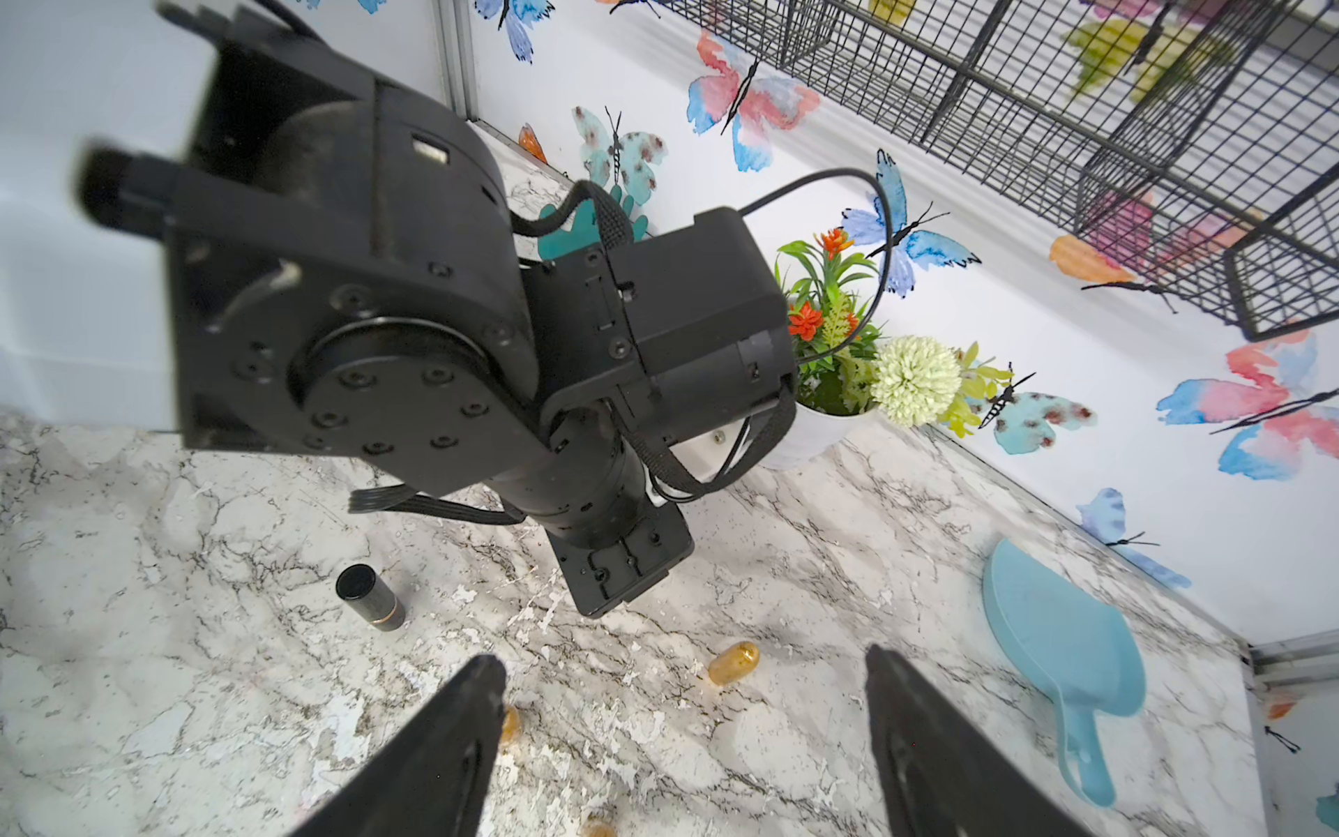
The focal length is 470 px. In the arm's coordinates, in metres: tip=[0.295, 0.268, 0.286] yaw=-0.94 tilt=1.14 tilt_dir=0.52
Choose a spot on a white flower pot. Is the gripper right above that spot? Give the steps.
White flower pot: at (816, 431)
Going straight down, the gripper lands at: (578, 768)
Gap right in the image ≈ 0.161 m
Gap up in the image ≈ 0.210 m
Image right, in the arm's axes = (cos(yaw), sin(yaw)) = (cos(-0.94), sin(-0.94)) = (0.590, -0.808)
Image up, in the arm's axes = (-sin(yaw), cos(yaw)) = (0.808, 0.590)
Move = gap right * image right + gap up * image up = 0.161 * (0.590, -0.808) + 0.210 * (0.808, 0.590) = (0.265, -0.006) m
Target = tip + move = (0.295, 0.268) + (0.265, -0.006) = (0.560, 0.262) m
Distance to move = sqrt(0.265^2 + (-0.006)^2) = 0.265 m
Lined up (within 0.02 m)? 0.265 >= 0.02, so no
